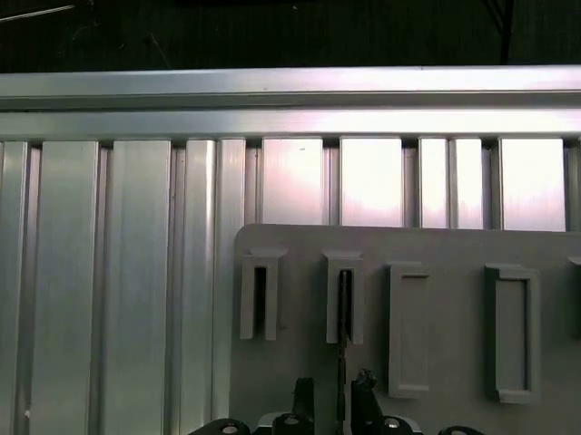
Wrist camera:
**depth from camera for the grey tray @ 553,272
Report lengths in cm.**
The depth is 16.9 centimetres.

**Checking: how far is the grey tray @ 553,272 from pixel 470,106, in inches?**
I get 3.5 inches.

